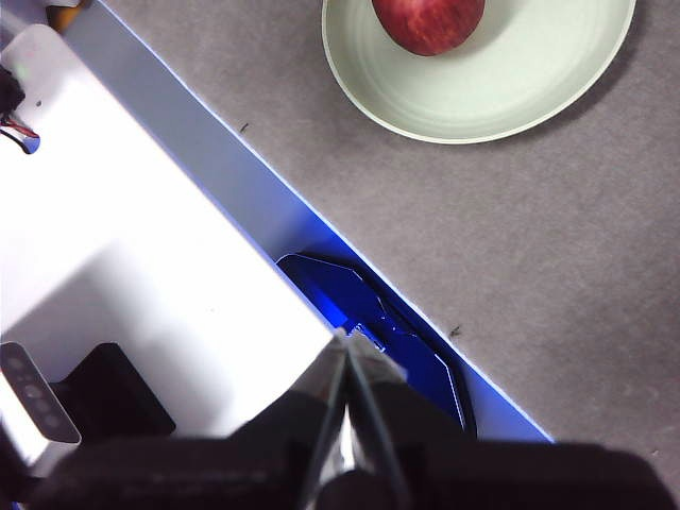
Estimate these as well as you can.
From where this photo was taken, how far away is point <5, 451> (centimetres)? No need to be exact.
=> I'd estimate 27cm.
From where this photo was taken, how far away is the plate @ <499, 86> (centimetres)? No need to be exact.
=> I'd estimate 32cm.
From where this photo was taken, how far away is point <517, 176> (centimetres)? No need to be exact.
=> I'd estimate 32cm.
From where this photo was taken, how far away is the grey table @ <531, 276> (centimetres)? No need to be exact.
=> I'd estimate 30cm.
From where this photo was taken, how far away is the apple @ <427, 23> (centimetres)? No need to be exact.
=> I'd estimate 29cm.
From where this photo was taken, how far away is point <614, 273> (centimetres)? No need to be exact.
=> I'd estimate 29cm.
